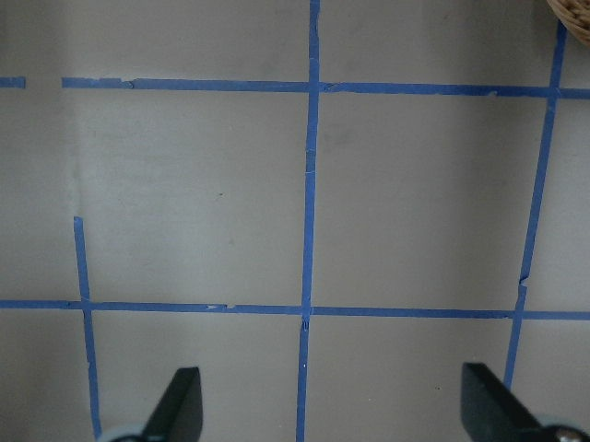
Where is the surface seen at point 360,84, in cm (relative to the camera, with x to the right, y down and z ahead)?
(6.2, -13.4, 41.8)

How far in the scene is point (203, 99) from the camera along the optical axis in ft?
1.388

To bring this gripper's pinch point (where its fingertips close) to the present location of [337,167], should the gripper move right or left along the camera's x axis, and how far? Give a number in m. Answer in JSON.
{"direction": "right", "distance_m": 0.030}

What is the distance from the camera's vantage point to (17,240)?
461 millimetres

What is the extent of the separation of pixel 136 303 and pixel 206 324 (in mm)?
81

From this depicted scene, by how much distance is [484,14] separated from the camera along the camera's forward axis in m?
0.402

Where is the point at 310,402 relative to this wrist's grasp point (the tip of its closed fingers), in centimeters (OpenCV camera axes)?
(0.4, 15.7, 34.5)

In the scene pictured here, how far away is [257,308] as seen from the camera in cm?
47.7

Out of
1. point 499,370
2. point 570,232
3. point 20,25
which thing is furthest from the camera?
point 499,370

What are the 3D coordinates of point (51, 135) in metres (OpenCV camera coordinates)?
(-0.249, -0.087, 0.434)

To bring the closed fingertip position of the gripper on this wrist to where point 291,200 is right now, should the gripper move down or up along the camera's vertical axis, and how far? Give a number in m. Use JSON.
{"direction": "up", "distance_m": 0.079}

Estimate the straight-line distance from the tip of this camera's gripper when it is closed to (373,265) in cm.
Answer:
31.2

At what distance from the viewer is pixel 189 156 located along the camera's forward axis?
43.7 centimetres

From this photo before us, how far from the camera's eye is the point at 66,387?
0.504 meters

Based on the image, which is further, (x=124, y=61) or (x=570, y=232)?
(x=570, y=232)

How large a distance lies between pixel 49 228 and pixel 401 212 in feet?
1.228

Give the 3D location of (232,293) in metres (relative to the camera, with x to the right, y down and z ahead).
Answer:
(-0.071, 0.080, 0.472)

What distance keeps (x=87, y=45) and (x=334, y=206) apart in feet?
0.947

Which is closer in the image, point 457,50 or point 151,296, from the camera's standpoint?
point 457,50

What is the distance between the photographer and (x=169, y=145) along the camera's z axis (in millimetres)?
434

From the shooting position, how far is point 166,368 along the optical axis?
0.496m

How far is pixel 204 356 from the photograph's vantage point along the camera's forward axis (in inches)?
19.36

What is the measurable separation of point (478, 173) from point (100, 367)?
0.473m

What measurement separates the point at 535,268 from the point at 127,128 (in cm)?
45.3

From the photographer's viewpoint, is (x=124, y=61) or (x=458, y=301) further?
(x=458, y=301)

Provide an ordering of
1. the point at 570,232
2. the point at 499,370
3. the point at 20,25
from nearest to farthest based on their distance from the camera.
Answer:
the point at 20,25, the point at 570,232, the point at 499,370

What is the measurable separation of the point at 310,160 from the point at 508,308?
27.5 cm
